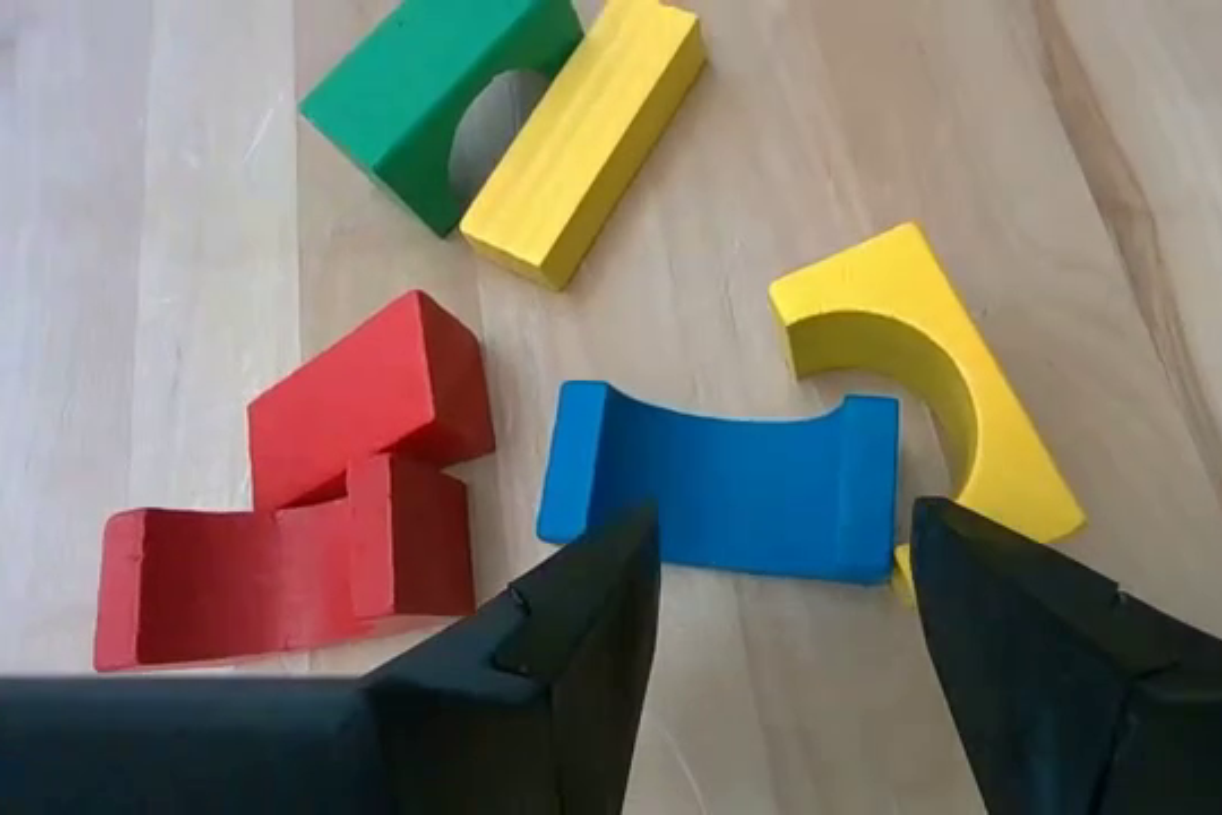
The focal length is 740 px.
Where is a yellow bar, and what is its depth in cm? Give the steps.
Pixel: (582, 139)
Endpoints: (539, 102), (641, 166)
Apparent size = √((641 − 539)² + (166 − 102)²) = 120 px
Real size ≈ 2.8 cm
Distance = focal length × real size ÷ apparent size = 740 × 2.8 ÷ 120 = 17.3 cm
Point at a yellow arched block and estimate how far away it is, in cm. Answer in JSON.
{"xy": [928, 388], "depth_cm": 14.2}
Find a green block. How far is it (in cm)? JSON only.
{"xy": [431, 91], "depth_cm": 15.8}
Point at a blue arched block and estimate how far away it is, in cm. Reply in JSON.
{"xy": [718, 481], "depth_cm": 14.0}
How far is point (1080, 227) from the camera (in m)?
0.155
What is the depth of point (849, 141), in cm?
17.0
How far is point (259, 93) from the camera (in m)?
0.204
